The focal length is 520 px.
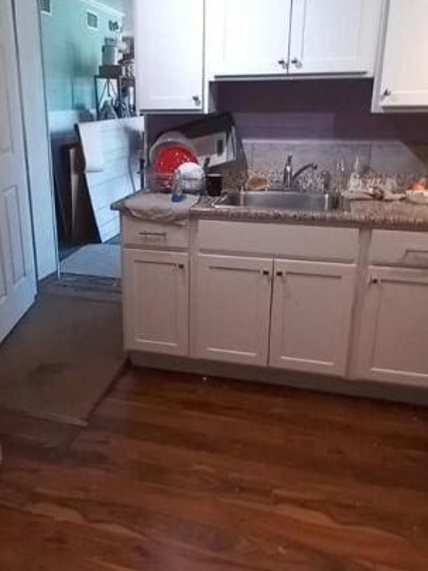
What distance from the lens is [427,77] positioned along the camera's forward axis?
92.2 inches

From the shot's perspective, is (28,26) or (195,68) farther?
(28,26)

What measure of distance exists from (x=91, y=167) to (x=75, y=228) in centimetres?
57

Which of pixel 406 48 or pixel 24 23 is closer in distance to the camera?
pixel 406 48

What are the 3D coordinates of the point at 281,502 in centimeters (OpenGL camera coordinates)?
(23, -77, -193)

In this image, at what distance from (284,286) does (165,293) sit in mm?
569

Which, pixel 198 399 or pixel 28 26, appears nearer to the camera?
pixel 198 399

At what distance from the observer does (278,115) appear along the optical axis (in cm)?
280

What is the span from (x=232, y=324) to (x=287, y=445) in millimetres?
603

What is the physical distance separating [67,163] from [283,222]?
109 inches

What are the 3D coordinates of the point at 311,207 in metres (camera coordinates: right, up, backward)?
(0.49, 0.41, -2.74)

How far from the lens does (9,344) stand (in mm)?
2898

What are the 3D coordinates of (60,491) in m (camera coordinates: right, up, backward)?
(-0.58, -0.76, -1.91)

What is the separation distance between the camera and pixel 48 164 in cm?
347

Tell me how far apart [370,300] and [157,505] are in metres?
1.25

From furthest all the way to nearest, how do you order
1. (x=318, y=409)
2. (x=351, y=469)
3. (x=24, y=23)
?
(x=24, y=23)
(x=318, y=409)
(x=351, y=469)

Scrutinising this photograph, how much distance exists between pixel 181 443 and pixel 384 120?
186cm

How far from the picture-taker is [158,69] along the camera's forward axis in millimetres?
2506

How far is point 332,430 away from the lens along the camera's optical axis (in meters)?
2.35

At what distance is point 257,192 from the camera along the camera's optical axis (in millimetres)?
2749

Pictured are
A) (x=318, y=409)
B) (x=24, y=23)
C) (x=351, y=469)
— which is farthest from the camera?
(x=24, y=23)

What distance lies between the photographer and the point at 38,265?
3.51 m

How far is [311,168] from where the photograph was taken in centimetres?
281
